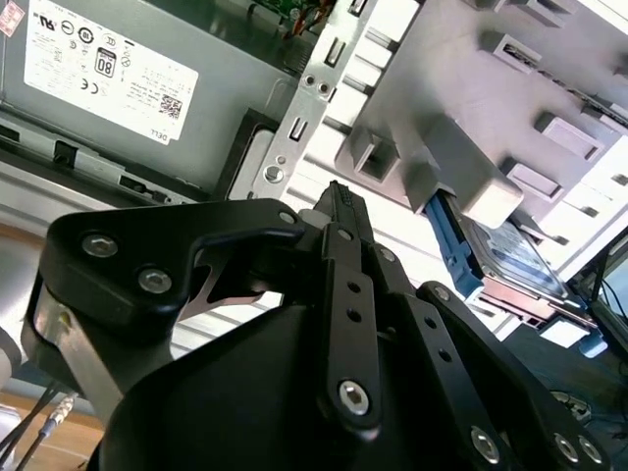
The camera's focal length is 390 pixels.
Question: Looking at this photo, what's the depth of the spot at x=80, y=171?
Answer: Estimated at 8.0 in.

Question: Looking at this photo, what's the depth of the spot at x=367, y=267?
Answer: Estimated at 5.0 in.

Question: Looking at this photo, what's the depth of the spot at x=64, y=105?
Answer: Estimated at 7.6 in.

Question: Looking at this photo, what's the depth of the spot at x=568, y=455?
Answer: Estimated at 3.0 in.

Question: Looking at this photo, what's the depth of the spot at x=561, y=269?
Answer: Estimated at 17.0 in.

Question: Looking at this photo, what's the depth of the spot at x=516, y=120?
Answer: Estimated at 13.2 in.

